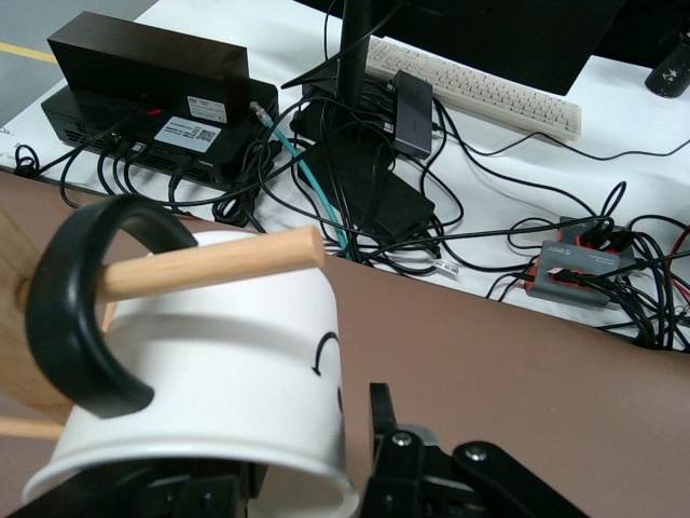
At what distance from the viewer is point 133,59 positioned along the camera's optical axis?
510 mm

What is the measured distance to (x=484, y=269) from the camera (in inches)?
20.93

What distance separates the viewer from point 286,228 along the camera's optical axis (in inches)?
21.02

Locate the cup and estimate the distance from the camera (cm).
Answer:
[216,356], 11.4 cm

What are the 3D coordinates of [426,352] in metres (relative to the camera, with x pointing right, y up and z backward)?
(0.083, -0.095, -0.447)

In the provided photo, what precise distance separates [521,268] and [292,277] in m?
0.463

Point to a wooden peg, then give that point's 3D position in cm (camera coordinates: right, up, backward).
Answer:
(216, 264), at (-3.0, 0.0, -9.4)

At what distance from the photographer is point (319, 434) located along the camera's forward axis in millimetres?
118

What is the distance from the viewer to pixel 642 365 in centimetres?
46.6

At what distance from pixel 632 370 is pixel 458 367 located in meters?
0.200

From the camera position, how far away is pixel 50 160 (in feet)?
1.839

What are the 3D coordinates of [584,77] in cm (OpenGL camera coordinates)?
(48.2, 38.0, -84.4)

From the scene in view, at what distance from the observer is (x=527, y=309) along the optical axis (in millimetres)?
494

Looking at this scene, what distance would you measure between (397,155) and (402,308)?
10.48 inches

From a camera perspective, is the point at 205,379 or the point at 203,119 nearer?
the point at 205,379

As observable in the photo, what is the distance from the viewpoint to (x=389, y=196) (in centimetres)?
54.2

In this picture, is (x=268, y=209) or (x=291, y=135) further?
(x=291, y=135)

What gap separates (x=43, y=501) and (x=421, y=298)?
0.420m

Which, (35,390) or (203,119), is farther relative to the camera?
(203,119)
